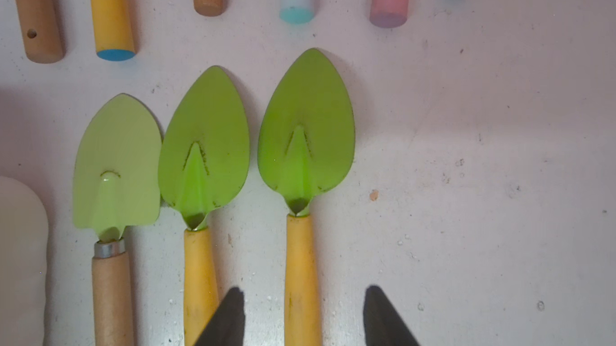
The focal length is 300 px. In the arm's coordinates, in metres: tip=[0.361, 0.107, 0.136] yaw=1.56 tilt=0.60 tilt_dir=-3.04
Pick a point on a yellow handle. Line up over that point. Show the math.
Yellow handle: pixel (302, 295)
Spot straight below the gripper: (316, 237)
Gap right in the image ~ -0.009 m
Gap up in the image ~ -0.034 m
Image right, in the arm's axes = (cos(yaw), sin(yaw)) = (cos(1.56), sin(1.56)) = (0.011, 1.000)
Image up, in the arm's axes = (-sin(yaw), cos(yaw)) = (-1.000, 0.011)
Move = gap right * image right + gap up * image up = -0.009 * (0.011, 1.000) + (-0.034) * (-1.000, 0.011) = (0.034, -0.009) m
Target = tip + move = (0.361, 0.107) + (0.034, -0.009) = (0.395, 0.098) m
Length of the move = sqrt(0.034**2 + (-0.009)**2) = 0.035 m
Lined up before the move (within 0.02 m)? 0.035 >= 0.02, so no
